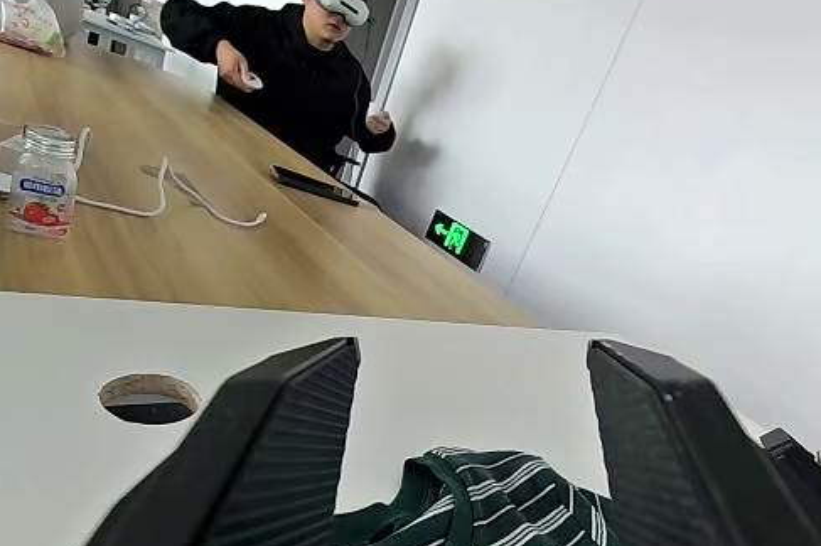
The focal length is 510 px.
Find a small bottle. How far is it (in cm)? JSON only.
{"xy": [42, 181], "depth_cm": 38.4}
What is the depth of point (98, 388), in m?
0.277
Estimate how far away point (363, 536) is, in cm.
24.7
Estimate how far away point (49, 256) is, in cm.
37.5
